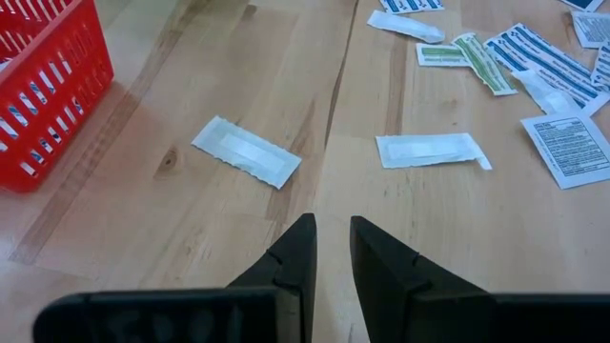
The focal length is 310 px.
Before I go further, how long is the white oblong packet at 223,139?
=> 6.0 cm.
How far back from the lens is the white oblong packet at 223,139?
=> 18.0 cm.
